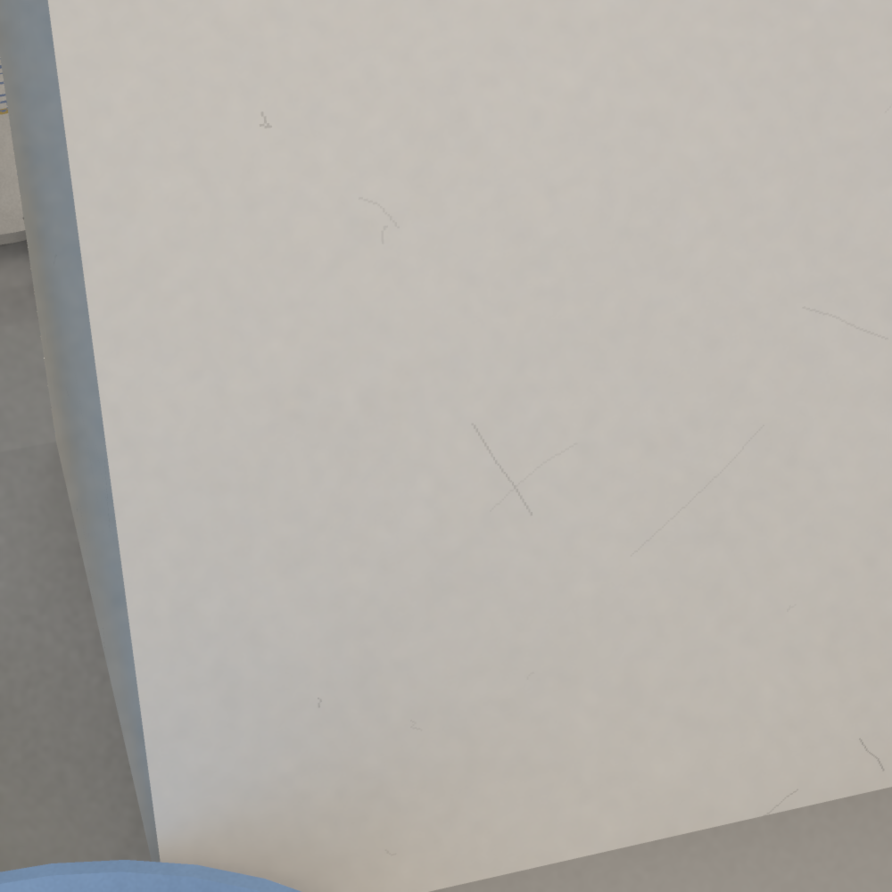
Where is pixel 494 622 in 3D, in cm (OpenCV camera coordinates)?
(0.8, 3.0, 30.6)

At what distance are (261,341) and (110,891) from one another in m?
0.101

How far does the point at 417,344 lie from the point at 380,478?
0.024 m

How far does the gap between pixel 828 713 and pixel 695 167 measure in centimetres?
11.8

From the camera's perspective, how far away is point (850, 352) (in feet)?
0.989

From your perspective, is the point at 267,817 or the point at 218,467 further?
the point at 267,817

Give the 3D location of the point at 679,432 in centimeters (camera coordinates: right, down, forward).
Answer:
(3.9, -0.2, 29.9)

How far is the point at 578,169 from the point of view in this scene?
0.271 meters

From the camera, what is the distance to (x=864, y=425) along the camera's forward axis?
310 millimetres

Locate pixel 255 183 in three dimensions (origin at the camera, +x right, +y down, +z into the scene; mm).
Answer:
(-27, -38, 257)

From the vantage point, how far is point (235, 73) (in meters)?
0.249

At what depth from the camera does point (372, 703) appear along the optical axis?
306mm

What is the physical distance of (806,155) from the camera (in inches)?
11.08

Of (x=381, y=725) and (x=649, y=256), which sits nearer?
(x=649, y=256)

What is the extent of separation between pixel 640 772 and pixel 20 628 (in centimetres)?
15.5

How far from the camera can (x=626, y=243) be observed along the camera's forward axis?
279mm

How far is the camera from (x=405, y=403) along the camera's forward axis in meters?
0.281

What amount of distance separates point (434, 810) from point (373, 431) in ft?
0.260

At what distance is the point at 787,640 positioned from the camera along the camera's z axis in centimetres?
32.7

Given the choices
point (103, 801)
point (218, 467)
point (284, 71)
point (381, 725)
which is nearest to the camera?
point (284, 71)

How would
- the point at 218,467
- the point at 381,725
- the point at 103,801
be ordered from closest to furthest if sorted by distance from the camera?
1. the point at 218,467
2. the point at 381,725
3. the point at 103,801

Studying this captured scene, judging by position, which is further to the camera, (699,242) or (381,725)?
(381,725)

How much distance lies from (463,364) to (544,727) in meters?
0.076
